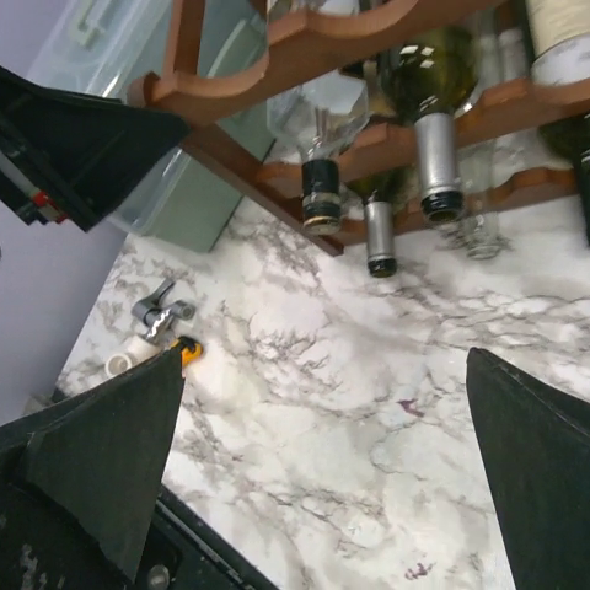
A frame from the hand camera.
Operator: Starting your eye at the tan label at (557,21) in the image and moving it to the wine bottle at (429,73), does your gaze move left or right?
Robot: Left.
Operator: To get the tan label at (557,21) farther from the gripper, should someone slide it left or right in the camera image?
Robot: Right.
